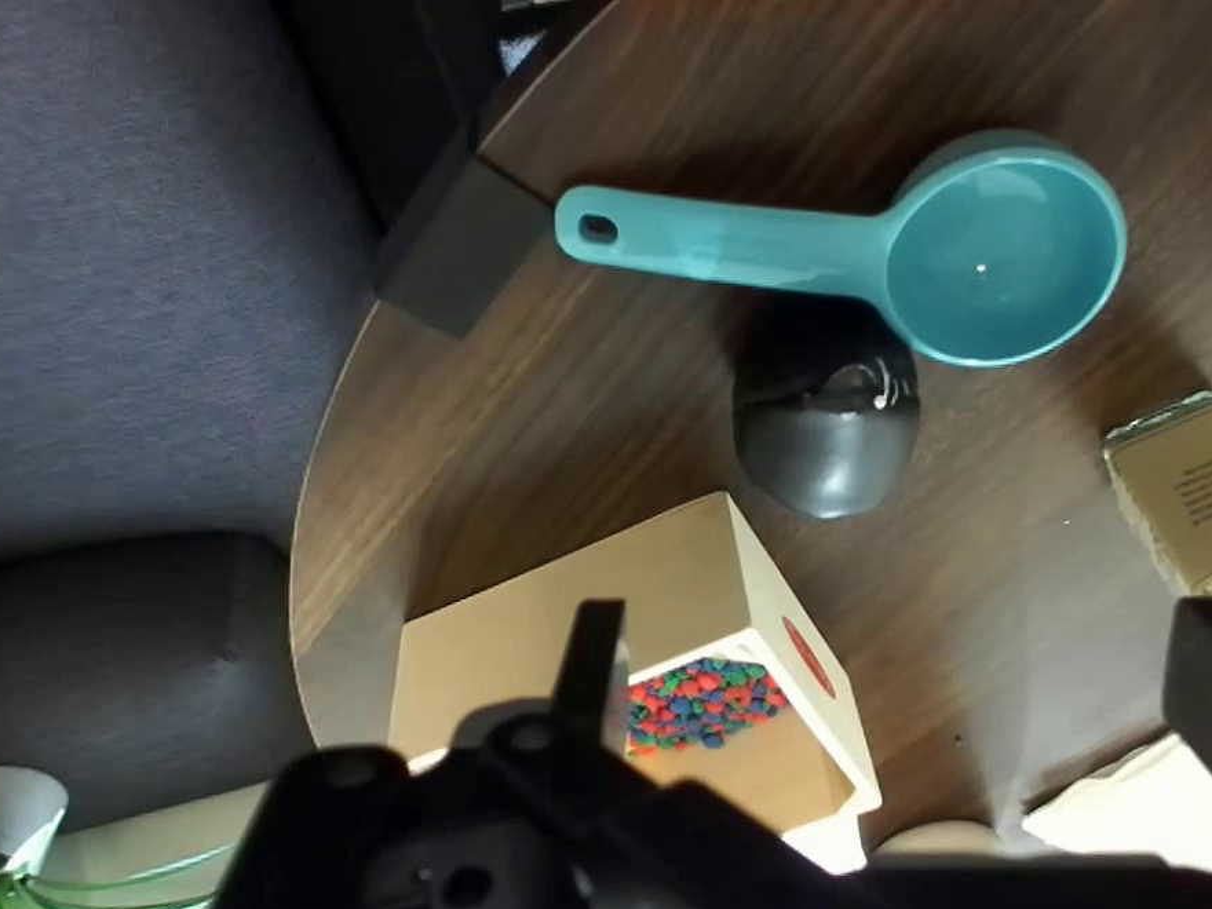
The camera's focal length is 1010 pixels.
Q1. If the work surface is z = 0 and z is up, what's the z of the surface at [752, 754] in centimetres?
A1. 2.4 cm.

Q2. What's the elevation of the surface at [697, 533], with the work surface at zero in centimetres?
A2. 1.5 cm.

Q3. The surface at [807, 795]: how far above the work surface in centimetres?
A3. 5.0 cm.

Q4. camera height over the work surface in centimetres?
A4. 24.7 cm.

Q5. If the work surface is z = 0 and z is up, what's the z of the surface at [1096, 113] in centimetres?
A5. 0.0 cm.

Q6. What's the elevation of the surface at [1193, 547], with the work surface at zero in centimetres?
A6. 5.8 cm.

